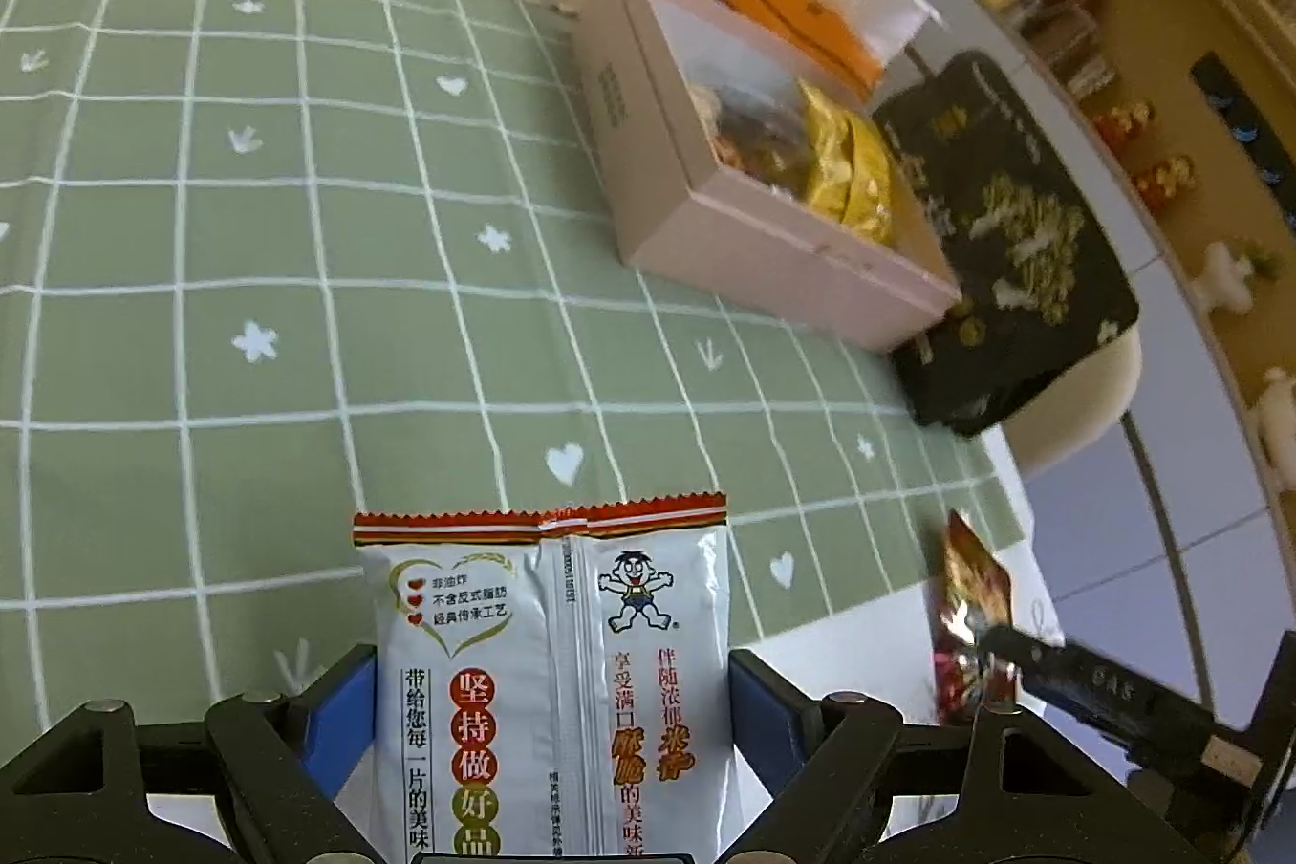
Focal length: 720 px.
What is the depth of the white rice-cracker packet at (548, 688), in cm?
14.0
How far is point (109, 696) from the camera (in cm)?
15.3
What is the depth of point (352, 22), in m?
0.29
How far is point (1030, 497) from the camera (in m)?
1.00
